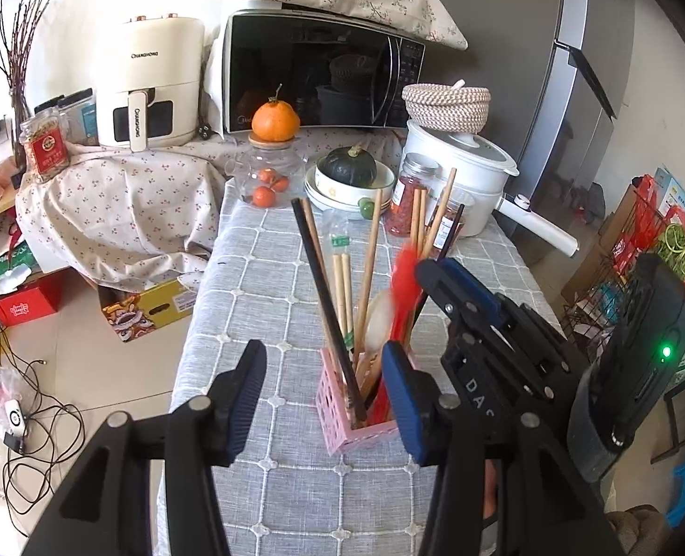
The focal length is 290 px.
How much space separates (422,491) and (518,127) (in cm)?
75.8

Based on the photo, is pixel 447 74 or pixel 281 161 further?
pixel 447 74

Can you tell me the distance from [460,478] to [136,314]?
0.708m

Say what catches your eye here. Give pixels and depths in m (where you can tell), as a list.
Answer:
- pink utensil holder (335,430)
- white spoon (376,322): 0.218 m
- glass jar (269,178)
- red spoon (406,280): 0.188 m
- woven basket (445,106): 0.418 m
- white pot (460,166)

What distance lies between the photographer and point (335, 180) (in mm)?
488

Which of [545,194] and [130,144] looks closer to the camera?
[130,144]

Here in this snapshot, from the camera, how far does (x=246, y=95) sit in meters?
0.431

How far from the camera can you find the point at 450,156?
16.77 inches

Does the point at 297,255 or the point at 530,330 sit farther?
the point at 297,255

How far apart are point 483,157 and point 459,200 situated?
0.120 m

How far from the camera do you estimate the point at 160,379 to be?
1.766 feet

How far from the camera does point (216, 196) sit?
1.778 ft

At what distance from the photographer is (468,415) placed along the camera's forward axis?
7.0 cm

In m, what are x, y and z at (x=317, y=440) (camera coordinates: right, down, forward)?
(-0.022, 0.161, 0.252)

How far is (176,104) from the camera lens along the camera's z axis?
16.46 inches

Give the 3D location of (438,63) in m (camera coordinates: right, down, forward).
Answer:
(0.305, -0.643, 0.657)

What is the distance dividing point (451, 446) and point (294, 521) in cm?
22.8

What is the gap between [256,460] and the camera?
0.733 feet
